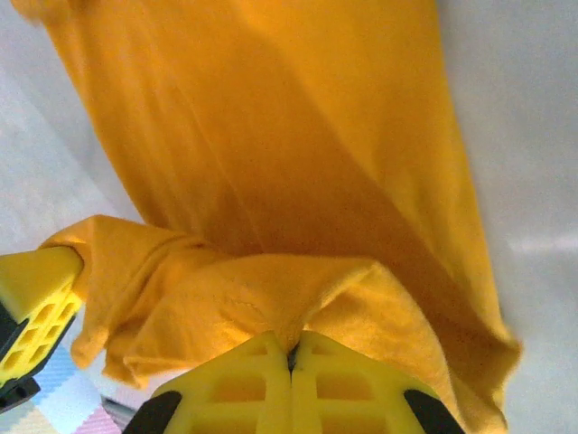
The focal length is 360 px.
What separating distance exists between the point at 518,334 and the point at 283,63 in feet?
0.51

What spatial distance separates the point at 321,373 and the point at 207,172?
0.15 meters

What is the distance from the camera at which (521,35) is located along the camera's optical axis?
0.11 m

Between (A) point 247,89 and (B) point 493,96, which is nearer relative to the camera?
(B) point 493,96

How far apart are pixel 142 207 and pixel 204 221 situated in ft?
0.18

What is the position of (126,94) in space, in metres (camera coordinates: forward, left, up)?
(0.202, 0.091, 0.071)

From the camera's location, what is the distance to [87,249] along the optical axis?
180 millimetres

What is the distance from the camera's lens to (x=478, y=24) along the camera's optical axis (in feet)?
0.36

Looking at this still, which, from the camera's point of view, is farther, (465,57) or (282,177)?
(282,177)

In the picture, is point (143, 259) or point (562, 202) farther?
point (143, 259)

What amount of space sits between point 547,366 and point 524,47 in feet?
0.44

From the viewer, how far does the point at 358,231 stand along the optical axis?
0.16 m

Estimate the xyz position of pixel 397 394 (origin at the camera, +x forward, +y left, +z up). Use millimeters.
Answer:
(61, -19, -30)

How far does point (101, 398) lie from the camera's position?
68.5cm

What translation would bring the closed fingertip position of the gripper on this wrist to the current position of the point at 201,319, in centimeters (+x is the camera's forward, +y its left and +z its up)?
(3.5, 3.1, -0.2)

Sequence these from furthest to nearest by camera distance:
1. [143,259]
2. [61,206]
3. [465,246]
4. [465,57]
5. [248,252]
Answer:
[61,206], [248,252], [143,259], [465,246], [465,57]

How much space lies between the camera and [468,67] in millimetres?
116

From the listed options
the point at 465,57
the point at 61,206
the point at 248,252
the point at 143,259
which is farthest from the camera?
the point at 61,206

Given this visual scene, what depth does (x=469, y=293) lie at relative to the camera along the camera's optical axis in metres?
0.15

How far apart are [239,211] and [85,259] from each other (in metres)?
0.08

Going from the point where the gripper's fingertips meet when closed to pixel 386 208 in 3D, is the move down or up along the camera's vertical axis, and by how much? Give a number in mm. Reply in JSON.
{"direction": "up", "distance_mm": 39}

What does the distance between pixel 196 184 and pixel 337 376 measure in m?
0.16

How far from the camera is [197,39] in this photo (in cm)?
16.1

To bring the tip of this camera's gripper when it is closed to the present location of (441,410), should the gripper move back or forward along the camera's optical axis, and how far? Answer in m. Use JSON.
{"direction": "back", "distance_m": 0.036}

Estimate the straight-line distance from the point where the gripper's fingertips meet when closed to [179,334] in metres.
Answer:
0.06

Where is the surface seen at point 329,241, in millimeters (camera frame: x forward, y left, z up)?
(175, -22, -12)

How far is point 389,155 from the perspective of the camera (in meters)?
0.14
